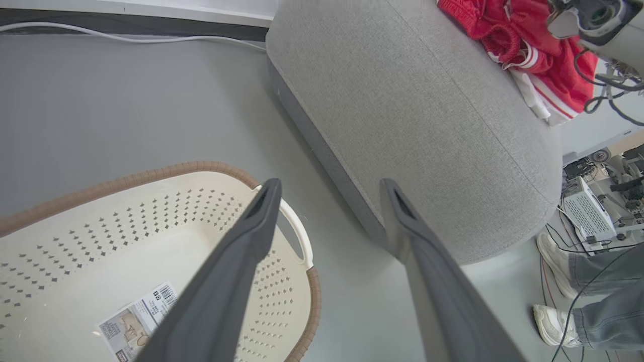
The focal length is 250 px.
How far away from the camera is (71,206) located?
7.11 inches

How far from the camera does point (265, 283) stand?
308 millimetres

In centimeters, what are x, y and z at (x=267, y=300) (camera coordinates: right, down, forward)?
(-6.3, 15.7, 30.1)

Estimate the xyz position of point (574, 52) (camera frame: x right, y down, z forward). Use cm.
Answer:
(31.6, -15.0, 28.5)

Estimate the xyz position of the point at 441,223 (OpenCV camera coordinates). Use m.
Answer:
(0.161, 0.067, 0.322)

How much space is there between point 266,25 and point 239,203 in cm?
46.4

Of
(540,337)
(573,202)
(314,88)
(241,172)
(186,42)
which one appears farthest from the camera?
(573,202)

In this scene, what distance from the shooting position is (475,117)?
0.29 metres

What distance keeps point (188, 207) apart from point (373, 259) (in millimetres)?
333

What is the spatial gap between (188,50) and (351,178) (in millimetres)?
392

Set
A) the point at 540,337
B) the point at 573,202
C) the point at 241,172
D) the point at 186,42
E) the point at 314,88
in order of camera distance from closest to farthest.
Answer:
the point at 241,172
the point at 314,88
the point at 186,42
the point at 540,337
the point at 573,202

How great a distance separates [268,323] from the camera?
0.28 meters

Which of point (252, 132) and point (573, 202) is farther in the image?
point (573, 202)

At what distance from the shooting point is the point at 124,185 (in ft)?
0.67

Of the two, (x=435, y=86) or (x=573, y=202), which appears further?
(x=573, y=202)

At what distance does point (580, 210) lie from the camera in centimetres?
116.0

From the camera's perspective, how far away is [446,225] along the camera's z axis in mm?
319

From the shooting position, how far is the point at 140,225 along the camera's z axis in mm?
262

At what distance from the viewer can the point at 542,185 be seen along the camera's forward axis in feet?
0.91

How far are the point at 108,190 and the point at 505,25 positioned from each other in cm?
47.8

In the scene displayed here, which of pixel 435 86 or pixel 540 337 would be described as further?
pixel 540 337

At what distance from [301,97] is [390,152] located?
0.589ft

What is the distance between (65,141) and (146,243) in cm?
16.3
